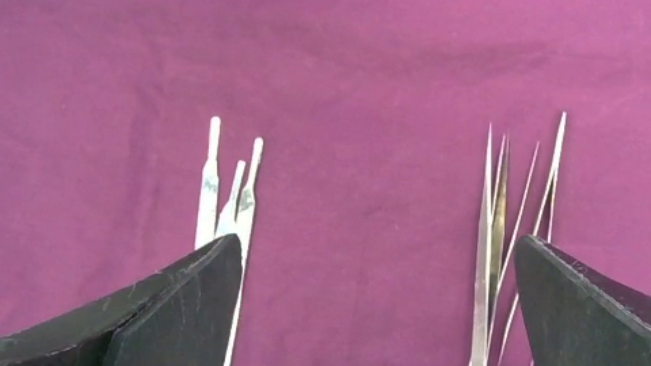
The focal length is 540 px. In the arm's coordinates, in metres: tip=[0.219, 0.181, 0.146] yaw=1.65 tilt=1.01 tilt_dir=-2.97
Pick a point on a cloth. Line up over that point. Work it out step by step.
Cloth: at (369, 7)
Where the gripper would land: (416, 252)
Offset right in the image ≈ -0.024 m
Offset up in the image ≈ 0.130 m
Image right, in the arm's axes = (cos(yaw), sin(yaw)) = (cos(1.65), sin(1.65)) = (-0.079, 0.997)
Image up, in the arm's axes = (-sin(yaw), cos(yaw)) = (-0.997, -0.079)
Move = offset right * image right + offset up * image up = -0.024 * (-0.079, 0.997) + 0.130 * (-0.997, -0.079) = (-0.128, -0.034) m
Goal = tip + move = (0.219, 0.181) + (-0.128, -0.034) = (0.091, 0.147) m
Distance to move = sqrt((-0.128)^2 + (-0.034)^2) = 0.132 m
Lined up before moving (within 0.02 m)? 0.132 >= 0.02, so no
